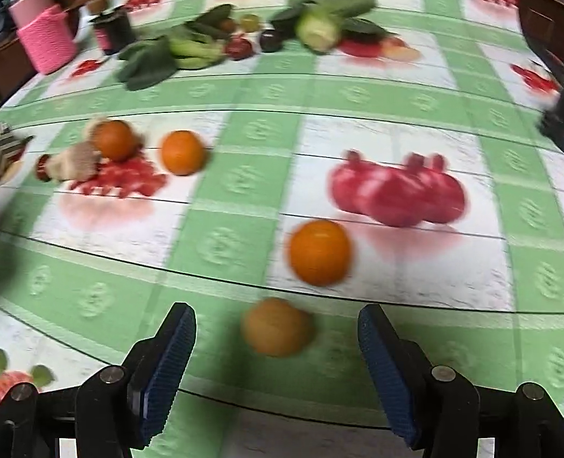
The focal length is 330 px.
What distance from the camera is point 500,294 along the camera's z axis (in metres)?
0.148

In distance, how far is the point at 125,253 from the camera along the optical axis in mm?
186

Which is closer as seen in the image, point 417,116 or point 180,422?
point 180,422

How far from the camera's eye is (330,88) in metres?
0.261

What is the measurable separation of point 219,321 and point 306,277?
0.160 feet

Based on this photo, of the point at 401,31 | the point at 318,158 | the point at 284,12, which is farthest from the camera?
the point at 401,31

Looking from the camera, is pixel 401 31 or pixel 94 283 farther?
pixel 401 31

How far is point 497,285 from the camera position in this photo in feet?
0.496

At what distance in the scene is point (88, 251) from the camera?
0.622 ft

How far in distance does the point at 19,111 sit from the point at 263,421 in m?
0.497

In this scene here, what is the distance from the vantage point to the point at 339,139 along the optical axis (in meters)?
0.223

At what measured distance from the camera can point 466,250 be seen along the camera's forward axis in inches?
6.51

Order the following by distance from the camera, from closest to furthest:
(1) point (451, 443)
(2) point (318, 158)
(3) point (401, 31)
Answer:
(1) point (451, 443) < (2) point (318, 158) < (3) point (401, 31)

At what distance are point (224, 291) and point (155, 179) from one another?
4.02 inches

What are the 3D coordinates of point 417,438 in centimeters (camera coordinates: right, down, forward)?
(3.1, 4.7, 5.9)

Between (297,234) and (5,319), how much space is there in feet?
0.680

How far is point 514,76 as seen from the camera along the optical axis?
0.878 ft

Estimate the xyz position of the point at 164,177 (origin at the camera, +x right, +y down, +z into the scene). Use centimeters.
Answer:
(-8.1, -3.5, 21.7)

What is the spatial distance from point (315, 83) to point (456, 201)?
0.519 ft

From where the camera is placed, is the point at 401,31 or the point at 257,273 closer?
the point at 257,273

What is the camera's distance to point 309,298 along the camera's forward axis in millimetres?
160

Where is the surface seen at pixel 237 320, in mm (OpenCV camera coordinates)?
(-22, 45, 158)
